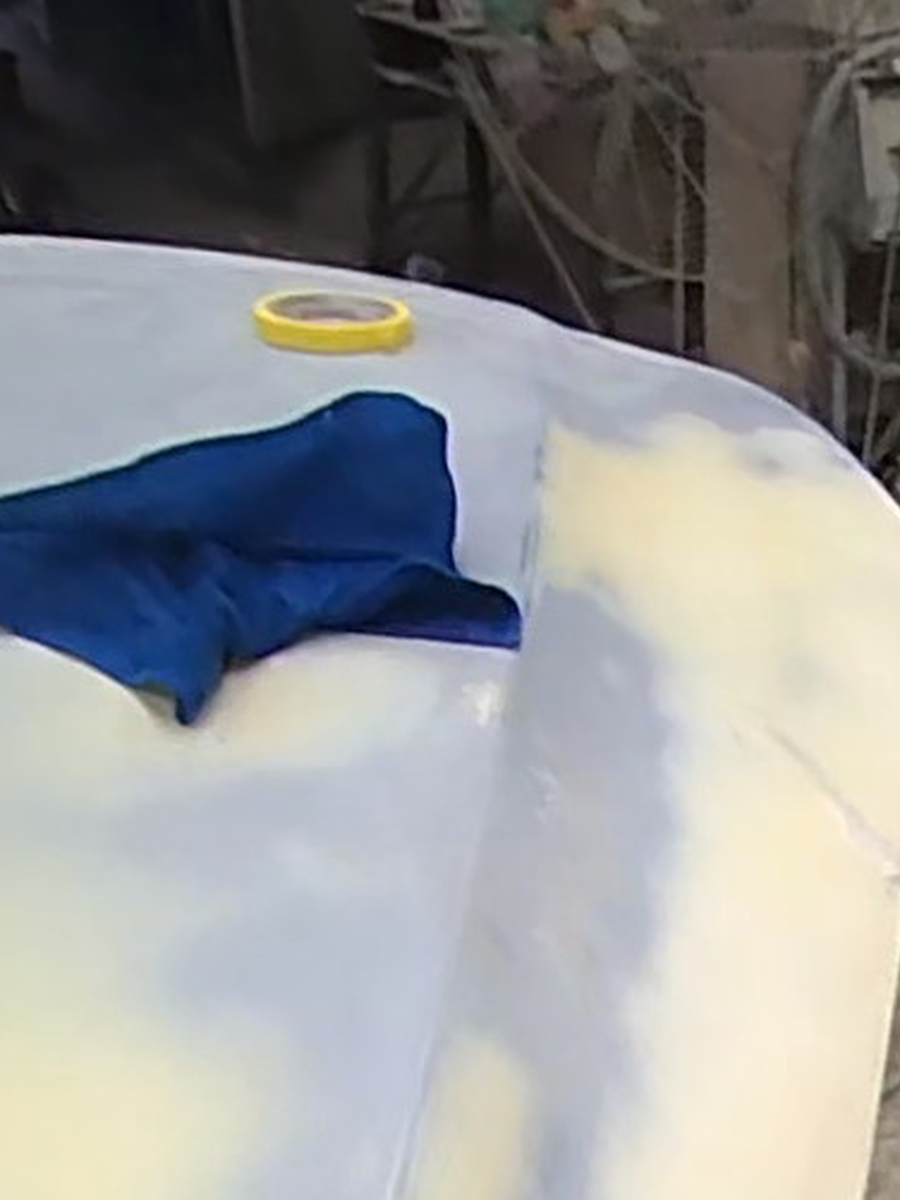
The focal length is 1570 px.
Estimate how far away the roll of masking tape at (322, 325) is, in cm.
97.1
